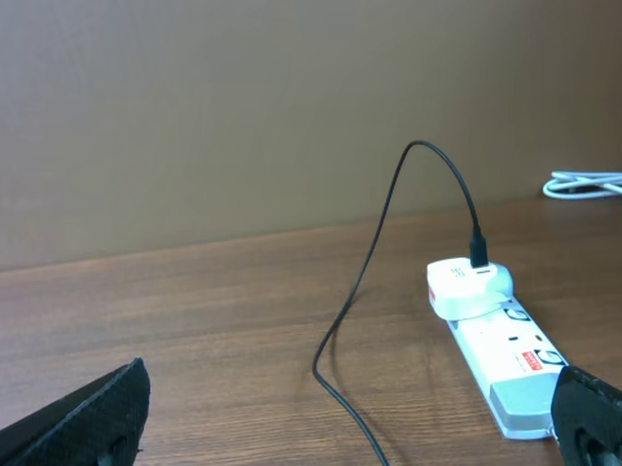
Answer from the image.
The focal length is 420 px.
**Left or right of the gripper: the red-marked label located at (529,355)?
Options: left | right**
right

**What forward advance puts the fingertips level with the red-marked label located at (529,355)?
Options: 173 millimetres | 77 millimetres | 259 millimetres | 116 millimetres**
173 millimetres

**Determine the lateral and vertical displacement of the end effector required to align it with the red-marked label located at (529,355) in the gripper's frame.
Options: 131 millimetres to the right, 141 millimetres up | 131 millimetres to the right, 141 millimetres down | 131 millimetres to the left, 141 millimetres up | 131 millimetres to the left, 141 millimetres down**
131 millimetres to the right, 141 millimetres down

